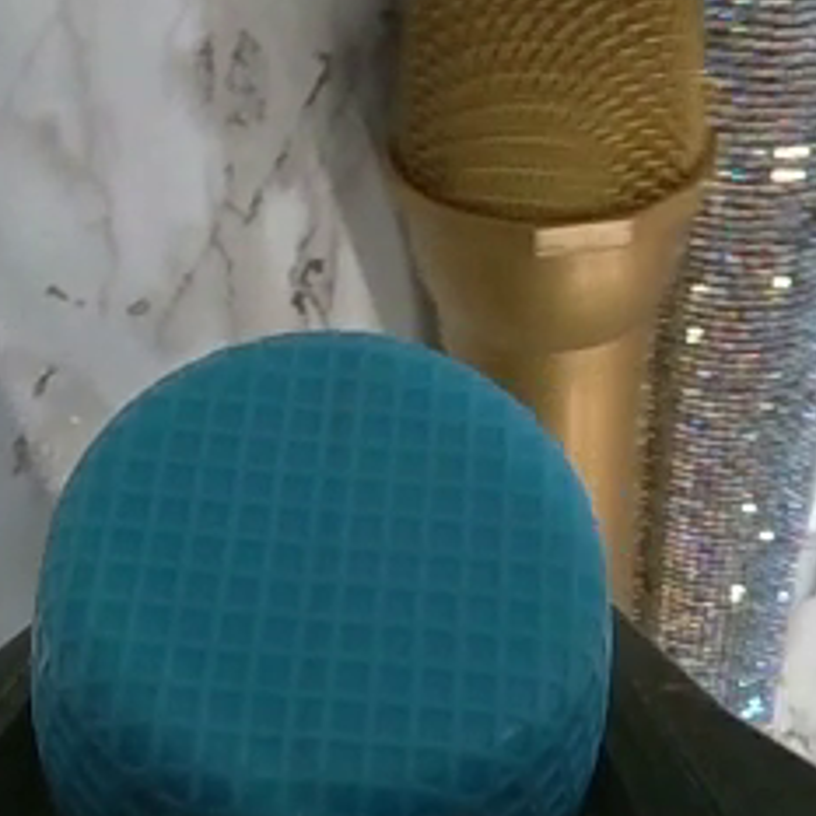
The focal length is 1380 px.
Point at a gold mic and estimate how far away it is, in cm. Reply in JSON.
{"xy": [555, 145], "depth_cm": 18.5}
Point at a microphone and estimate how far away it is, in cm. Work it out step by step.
Pixel: (320, 649)
Edges: (36, 731), (600, 731)
Apparent size = 600 − 36 = 564 px
Actual size ≈ 4.2 cm
Distance from the camera = focal length × actual size ÷ apparent size = 1380 × 4.2 ÷ 564 = 10.3 cm
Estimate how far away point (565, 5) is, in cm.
17.8
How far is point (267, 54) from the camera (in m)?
0.20
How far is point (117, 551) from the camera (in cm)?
10.1
